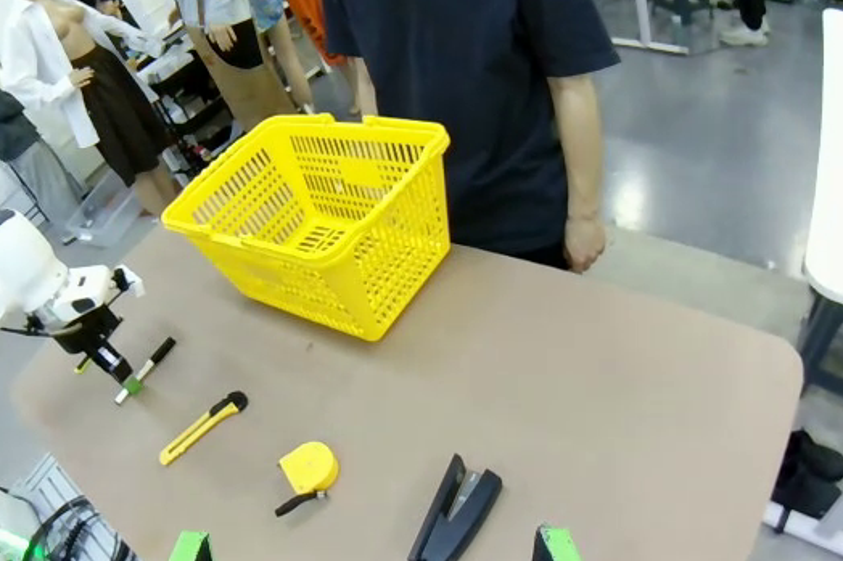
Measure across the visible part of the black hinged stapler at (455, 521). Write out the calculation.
True size: about 5.0 cm
Opposite edges: (430, 509), (476, 531)
Size in pixels = sqrt((476 - 430)^2 + (531 - 509)^2) = 51 px
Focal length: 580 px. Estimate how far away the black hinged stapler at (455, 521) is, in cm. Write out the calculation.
Depth = focal length * true size / size in pixels = 580 * 5.0 / 51 = 56.9 cm
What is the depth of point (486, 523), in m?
0.551
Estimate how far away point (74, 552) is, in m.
0.893
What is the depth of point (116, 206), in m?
3.212
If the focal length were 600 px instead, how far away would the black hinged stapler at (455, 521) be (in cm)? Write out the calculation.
Depth = focal length * true size / size in pixels = 600 * 5.0 / 51 = 58.8 cm
